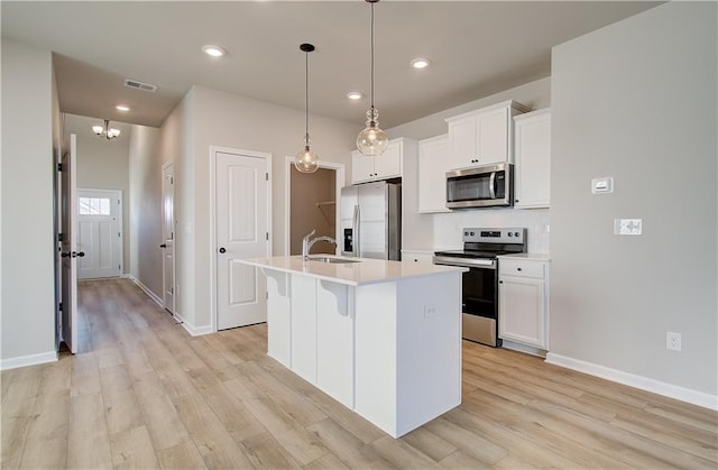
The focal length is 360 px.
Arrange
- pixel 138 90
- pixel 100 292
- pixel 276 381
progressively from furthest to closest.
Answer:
pixel 100 292, pixel 138 90, pixel 276 381

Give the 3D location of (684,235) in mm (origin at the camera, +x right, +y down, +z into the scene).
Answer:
(2208, 0, 2434)

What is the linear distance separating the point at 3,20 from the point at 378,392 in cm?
385

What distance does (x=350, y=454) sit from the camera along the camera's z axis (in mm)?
1865

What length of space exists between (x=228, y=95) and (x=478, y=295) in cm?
356

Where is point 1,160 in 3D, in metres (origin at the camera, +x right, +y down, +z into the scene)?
(-2.98, -0.62, 3.00)

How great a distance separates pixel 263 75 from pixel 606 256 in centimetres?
354

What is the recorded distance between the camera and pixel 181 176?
442 cm

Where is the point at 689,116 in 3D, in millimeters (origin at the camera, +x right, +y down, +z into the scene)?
(2230, -802, 2424)

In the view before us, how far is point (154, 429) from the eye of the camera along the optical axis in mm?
2111

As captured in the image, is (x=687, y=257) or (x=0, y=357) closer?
(x=687, y=257)

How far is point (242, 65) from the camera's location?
3.46 m

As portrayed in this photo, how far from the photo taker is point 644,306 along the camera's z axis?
8.57 ft

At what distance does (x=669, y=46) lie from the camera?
2.51 meters

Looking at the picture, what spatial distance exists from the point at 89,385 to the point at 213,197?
211cm

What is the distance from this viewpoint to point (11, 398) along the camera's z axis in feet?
8.11

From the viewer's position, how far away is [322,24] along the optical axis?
2.76 m

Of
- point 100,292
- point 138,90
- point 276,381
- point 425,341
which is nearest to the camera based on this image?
point 425,341

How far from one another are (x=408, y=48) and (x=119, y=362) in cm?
374

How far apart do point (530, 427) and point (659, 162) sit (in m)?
2.04

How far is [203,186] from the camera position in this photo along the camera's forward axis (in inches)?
158

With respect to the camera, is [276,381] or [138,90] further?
[138,90]

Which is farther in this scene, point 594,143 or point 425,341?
point 594,143
